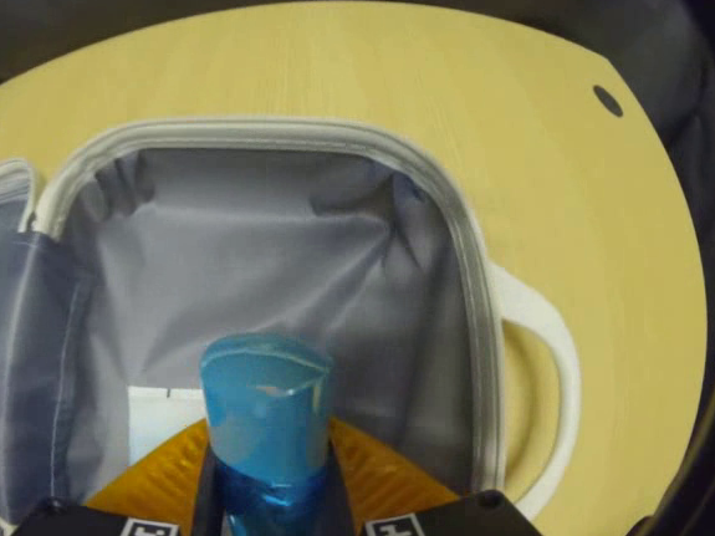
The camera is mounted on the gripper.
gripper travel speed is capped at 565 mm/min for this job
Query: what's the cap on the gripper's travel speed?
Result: 565 mm/min
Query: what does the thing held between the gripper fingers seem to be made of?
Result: translucent plastic
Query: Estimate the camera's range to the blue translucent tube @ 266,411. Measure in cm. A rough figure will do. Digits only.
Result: 9
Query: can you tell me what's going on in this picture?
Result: a gripper with orange fingers is holding a blue translucent object over an open grey-lined case with a white handle.
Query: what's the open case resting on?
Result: a light wood-look tabletop
